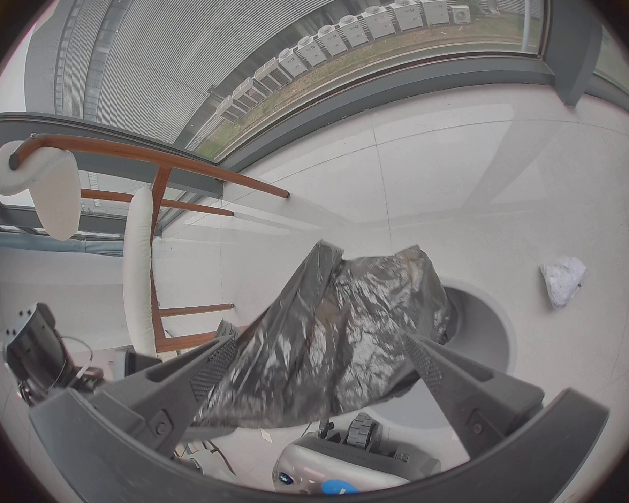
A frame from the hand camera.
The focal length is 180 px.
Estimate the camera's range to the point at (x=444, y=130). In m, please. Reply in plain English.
In camera coordinates, the point at (x=444, y=130) has a depth of 0.345 metres.
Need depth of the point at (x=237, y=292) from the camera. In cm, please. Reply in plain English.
The point at (x=237, y=292) is at a depth of 76.4 centimetres.
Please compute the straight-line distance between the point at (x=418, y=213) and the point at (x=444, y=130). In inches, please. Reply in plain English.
The point at (x=444, y=130) lies at a distance from the point at (x=418, y=213) of about 9.5 inches.
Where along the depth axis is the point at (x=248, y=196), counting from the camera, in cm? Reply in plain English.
The point at (x=248, y=196) has a depth from the camera of 74.1 centimetres.
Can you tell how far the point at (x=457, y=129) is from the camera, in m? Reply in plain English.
The point at (x=457, y=129) has a depth from the camera of 0.326 metres.
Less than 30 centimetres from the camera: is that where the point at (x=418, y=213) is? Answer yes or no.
No
